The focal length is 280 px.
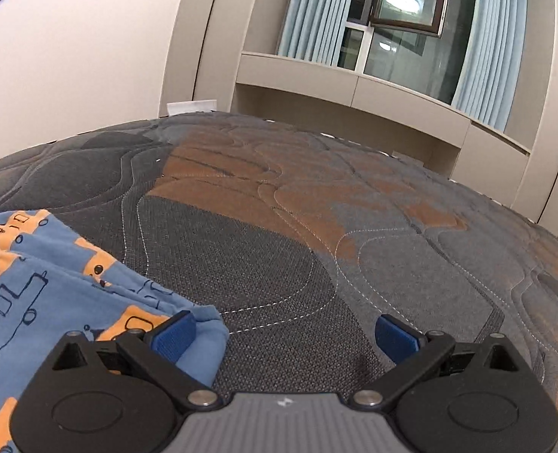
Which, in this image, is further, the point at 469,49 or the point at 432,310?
the point at 469,49

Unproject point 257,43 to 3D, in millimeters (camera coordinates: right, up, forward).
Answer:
(-146, 1180, 1529)

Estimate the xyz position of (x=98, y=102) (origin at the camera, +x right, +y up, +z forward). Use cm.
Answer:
(-98.6, 70.3, 120.2)

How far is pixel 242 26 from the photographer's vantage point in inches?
53.16

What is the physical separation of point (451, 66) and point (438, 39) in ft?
0.914

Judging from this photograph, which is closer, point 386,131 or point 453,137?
point 453,137

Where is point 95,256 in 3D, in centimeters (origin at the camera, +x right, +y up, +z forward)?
(-13.0, -1.8, 16.7)

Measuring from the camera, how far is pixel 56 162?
0.338m

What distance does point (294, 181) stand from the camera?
0.436 m

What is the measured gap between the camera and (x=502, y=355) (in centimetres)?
6.1

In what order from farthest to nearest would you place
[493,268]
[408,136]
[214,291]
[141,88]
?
[408,136] > [141,88] > [493,268] > [214,291]

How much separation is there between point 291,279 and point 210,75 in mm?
1691

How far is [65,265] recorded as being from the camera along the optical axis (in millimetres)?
150

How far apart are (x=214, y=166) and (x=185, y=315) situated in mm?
345

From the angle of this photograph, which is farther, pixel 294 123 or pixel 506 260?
pixel 294 123

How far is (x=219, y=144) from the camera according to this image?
1.823 ft

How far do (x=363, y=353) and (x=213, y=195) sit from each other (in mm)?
245

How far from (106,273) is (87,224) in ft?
0.318

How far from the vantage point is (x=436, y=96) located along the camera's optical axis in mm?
1901

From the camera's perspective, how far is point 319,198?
0.393 metres

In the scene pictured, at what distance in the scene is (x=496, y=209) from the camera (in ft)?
2.496

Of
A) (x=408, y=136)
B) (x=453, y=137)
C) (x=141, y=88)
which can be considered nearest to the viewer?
(x=453, y=137)

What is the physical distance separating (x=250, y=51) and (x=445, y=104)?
118.2 centimetres
